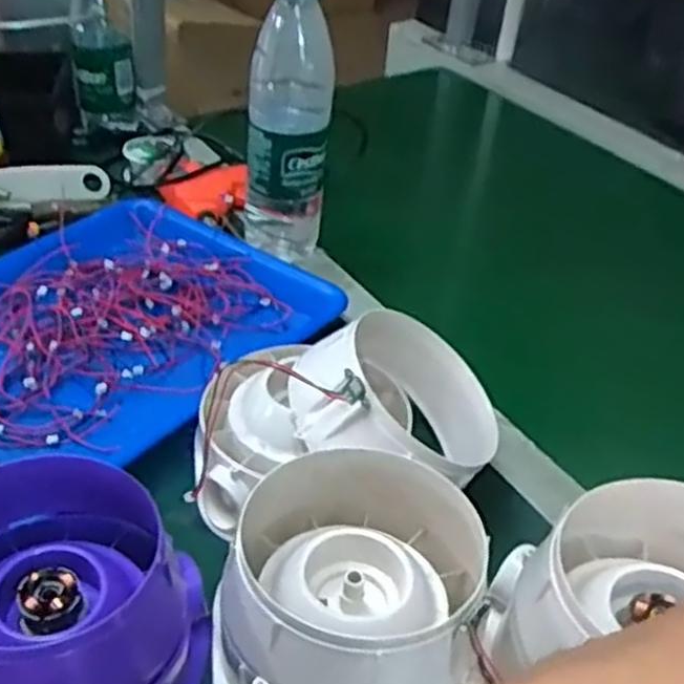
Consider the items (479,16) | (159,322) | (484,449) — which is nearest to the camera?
(484,449)

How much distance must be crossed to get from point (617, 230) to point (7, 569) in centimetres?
97.0

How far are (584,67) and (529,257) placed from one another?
10.21 inches

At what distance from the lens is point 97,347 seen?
599 millimetres

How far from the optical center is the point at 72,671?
0.322m

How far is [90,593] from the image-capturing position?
363 millimetres

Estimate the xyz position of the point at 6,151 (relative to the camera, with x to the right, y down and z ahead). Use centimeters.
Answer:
(-31.8, -18.0, 77.9)

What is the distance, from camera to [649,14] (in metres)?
1.147

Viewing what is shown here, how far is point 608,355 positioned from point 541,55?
41.3 centimetres

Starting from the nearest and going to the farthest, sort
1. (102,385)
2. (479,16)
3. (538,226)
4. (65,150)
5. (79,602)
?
1. (79,602)
2. (102,385)
3. (65,150)
4. (479,16)
5. (538,226)

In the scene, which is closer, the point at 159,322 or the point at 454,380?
the point at 454,380

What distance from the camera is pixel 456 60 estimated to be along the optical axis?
1.158m

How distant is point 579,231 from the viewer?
3.928 feet

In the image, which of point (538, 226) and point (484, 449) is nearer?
point (484, 449)

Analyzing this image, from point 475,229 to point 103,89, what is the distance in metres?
0.624

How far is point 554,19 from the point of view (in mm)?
1181

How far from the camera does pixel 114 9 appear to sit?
873 millimetres

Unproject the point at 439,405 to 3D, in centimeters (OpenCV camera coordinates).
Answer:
(6.1, 4.1, 53.0)

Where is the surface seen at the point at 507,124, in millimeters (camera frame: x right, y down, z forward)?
(220, -289, 1196)

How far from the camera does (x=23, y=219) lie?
0.730 meters

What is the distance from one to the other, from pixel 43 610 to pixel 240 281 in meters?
0.365

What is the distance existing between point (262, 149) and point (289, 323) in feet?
0.459

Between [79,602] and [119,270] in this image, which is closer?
[79,602]
